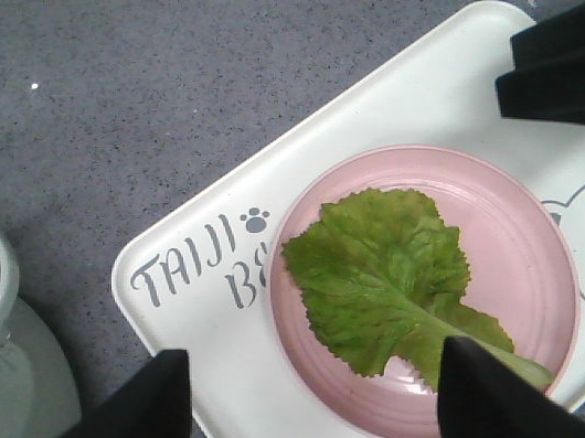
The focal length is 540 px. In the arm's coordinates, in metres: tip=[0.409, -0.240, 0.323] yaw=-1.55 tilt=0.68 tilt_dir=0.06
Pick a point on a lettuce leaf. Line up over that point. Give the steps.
Lettuce leaf: at (380, 269)
Spot straight below the gripper: (314, 399)
Offset right in the image ≈ 0.043 m
Offset up in the image ≈ 0.083 m
Image right, in the arm's axes = (cos(yaw), sin(yaw)) = (cos(-1.55), sin(-1.55)) = (0.021, -1.000)
Image up, in the arm's axes = (-sin(yaw), cos(yaw)) = (1.000, 0.021)
Move = offset right · image right + offset up · image up = 0.043 · (0.021, -1.000) + 0.083 · (1.000, 0.021) = (0.084, -0.041) m
New position = tip + move = (0.409, -0.240) + (0.084, -0.041) = (0.493, -0.281) m
Length of the move = √(0.084² + (-0.041)²) = 0.093 m
Lined up before moving (within 0.02 m)? 0.093 ≥ 0.02, so no
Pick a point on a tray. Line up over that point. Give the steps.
Tray: at (188, 281)
Spot straight below the gripper: (314, 399)
Offset right in the image ≈ -0.088 m
Offset up in the image ≈ 0.079 m
Image right, in the arm's axes = (cos(yaw), sin(yaw)) = (cos(-1.55), sin(-1.55)) = (0.021, -1.000)
Image up, in the arm's axes = (-sin(yaw), cos(yaw)) = (1.000, 0.021)
Move = offset right · image right + offset up · image up = -0.088 · (0.021, -1.000) + 0.079 · (1.000, 0.021) = (0.077, 0.090) m
New position = tip + move = (0.409, -0.240) + (0.077, 0.090) = (0.486, -0.150) m
Length of the move = √(0.077² + 0.090²) = 0.118 m
Lined up before moving (within 0.02 m)? 0.118 ≥ 0.02, so no
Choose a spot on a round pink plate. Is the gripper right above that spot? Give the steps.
Round pink plate: at (524, 281)
Spot straight below the gripper: (314, 399)
Offset right in the image ≈ 0.144 m
Offset up in the image ≈ 0.080 m
Image right, in the arm's axes = (cos(yaw), sin(yaw)) = (cos(-1.55), sin(-1.55)) = (0.021, -1.000)
Image up, in the arm's axes = (-sin(yaw), cos(yaw)) = (1.000, 0.021)
Move = offset right · image right + offset up · image up = 0.144 · (0.021, -1.000) + 0.080 · (1.000, 0.021) = (0.083, -0.142) m
New position = tip + move = (0.409, -0.240) + (0.083, -0.142) = (0.492, -0.382) m
Length of the move = √(0.083² + (-0.142)²) = 0.164 m
Lined up (within 0.02 m)? 0.164 ≥ 0.02, so no
